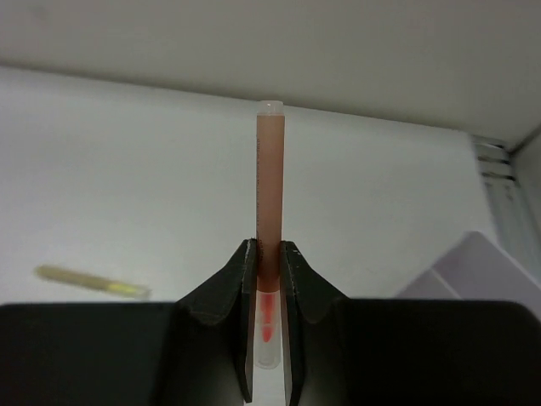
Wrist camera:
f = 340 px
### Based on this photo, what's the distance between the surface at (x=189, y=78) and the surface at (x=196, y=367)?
Approximately 48.9 cm

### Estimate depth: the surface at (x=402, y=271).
Approximately 39.6 cm

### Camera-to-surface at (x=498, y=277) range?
Approximately 28.3 cm

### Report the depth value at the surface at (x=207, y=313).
Approximately 7.1 cm

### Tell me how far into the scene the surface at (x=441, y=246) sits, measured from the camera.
Approximately 41.9 cm

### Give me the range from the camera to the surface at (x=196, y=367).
Approximately 4.9 cm

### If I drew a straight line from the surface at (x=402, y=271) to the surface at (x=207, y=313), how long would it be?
Approximately 37.2 cm

